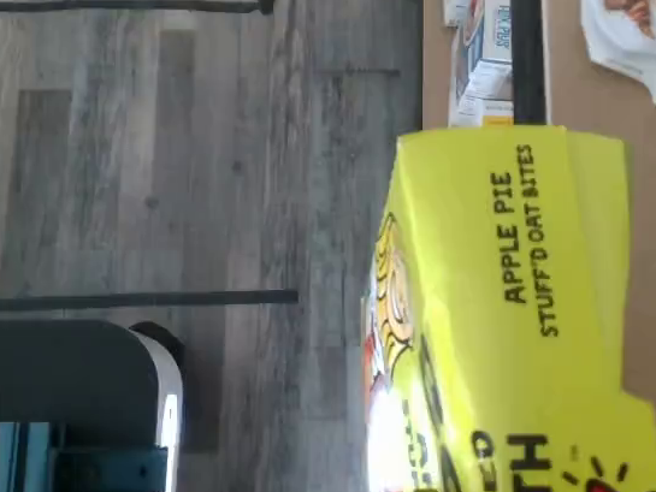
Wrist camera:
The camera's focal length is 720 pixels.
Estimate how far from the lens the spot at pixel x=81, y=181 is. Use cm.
108.8 cm
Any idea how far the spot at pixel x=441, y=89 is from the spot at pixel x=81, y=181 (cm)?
54.2 cm
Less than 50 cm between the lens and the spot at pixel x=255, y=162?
nope
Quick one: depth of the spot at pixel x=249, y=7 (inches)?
45.1 in
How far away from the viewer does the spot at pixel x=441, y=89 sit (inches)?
40.0 in
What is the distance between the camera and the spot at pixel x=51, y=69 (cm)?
113.6 cm
